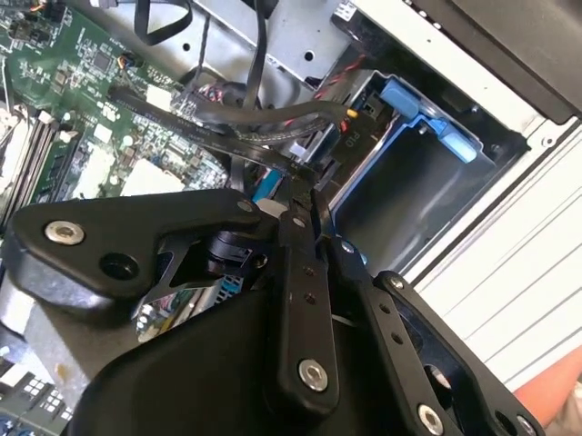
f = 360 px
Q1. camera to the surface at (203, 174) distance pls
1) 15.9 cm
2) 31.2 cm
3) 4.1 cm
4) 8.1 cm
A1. 2

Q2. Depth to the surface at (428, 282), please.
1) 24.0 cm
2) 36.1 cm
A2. 2

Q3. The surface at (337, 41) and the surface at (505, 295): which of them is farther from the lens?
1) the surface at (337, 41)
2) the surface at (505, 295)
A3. 2

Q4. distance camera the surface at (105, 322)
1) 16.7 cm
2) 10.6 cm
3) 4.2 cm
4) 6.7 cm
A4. 4

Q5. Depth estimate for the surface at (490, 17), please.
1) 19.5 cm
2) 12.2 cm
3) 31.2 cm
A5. 2

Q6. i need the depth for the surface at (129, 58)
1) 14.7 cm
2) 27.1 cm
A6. 2

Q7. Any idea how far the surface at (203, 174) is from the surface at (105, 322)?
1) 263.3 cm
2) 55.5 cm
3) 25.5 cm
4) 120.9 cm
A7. 3

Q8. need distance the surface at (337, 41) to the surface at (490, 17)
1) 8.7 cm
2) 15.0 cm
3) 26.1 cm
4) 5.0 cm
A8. 1

